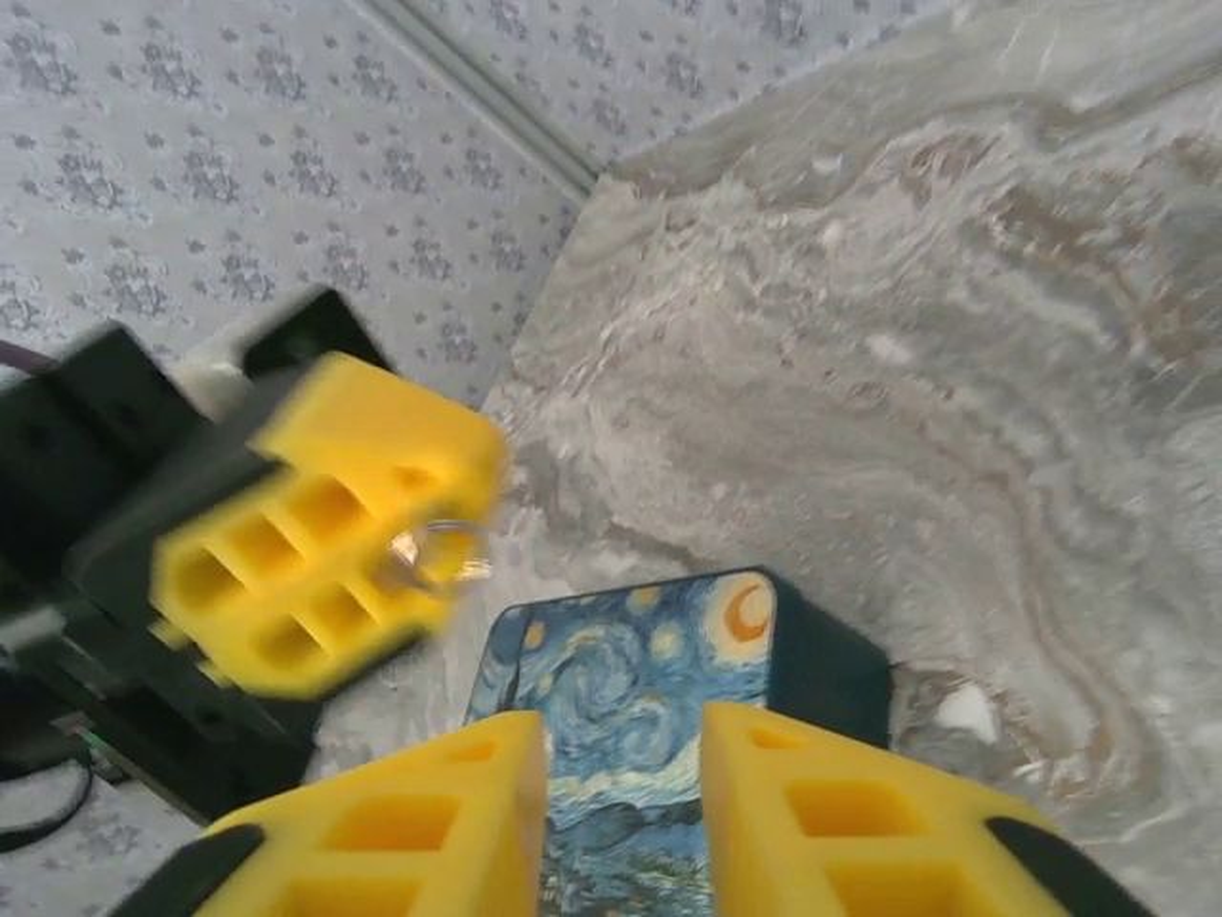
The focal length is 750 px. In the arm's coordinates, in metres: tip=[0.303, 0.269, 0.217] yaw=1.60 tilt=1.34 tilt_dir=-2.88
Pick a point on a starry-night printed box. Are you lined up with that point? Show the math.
Starry-night printed box: pixel (621, 667)
Where the gripper would land, going straight down: below the image
Error right in the image: about -0.116 m
Error up in the image: about 0.107 m
Image right, in the arm's axes = (cos(yaw), sin(yaw)) = (cos(1.60), sin(1.60)) = (-0.029, 1.000)
Image up, in the arm's axes = (-sin(yaw), cos(yaw)) = (-1.000, -0.029)
Move = error right * image right + error up * image up = -0.116 * (-0.029, 1.000) + 0.107 * (-1.000, -0.029) = (-0.104, -0.119) m
New position = tip + move = (0.303, 0.269) + (-0.104, -0.119) = (0.199, 0.150) m
Distance to move = sqrt((-0.104)^2 + (-0.119)^2) = 0.158 m
Lined up (within 0.02 m)? 0.158 >= 0.02, so no
